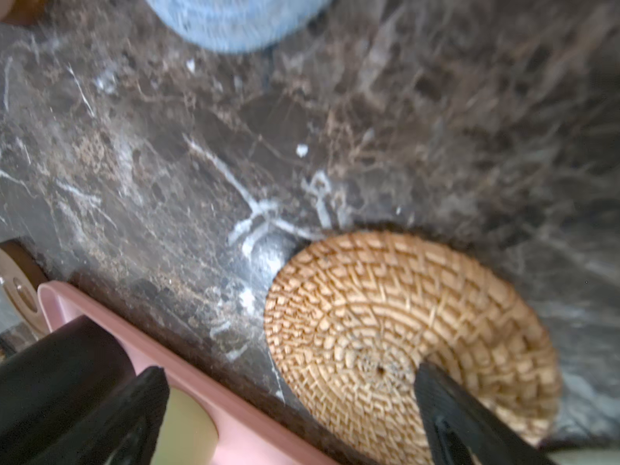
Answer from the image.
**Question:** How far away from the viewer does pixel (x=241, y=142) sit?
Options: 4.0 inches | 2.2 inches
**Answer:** 4.0 inches

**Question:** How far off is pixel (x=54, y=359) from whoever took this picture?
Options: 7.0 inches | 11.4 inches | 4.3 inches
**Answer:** 7.0 inches

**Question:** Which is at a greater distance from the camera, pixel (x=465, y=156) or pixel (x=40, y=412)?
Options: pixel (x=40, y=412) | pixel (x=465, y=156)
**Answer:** pixel (x=40, y=412)

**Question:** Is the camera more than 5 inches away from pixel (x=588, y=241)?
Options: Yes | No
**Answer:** No

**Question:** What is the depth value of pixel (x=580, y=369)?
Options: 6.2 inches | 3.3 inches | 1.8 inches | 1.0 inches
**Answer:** 3.3 inches

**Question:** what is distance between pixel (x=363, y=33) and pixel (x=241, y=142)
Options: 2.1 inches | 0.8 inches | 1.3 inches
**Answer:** 2.1 inches

